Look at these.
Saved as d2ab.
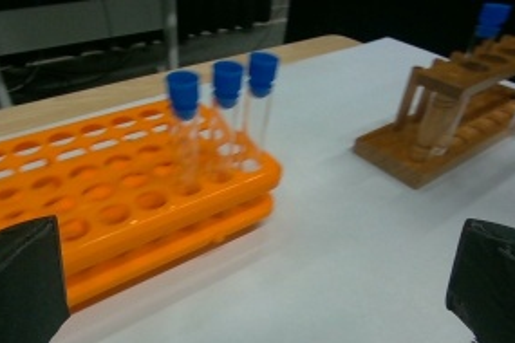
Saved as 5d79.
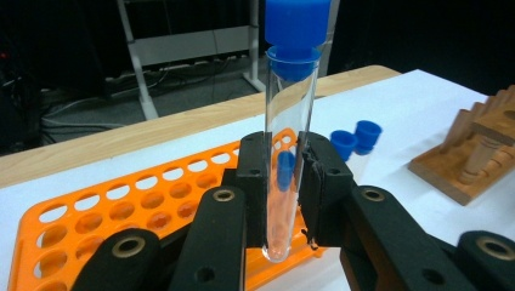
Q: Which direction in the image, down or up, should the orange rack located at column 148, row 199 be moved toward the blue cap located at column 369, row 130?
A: up
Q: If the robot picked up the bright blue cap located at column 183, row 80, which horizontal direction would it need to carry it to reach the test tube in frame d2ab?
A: right
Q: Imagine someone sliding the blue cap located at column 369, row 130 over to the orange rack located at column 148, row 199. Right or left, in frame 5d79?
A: left
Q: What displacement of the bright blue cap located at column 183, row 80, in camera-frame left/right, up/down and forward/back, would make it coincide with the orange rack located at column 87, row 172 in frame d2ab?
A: 65 millimetres to the left / 35 millimetres down / 63 millimetres forward
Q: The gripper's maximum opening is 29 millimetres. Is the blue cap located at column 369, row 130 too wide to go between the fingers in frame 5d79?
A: no
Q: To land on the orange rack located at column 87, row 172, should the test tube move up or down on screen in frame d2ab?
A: down
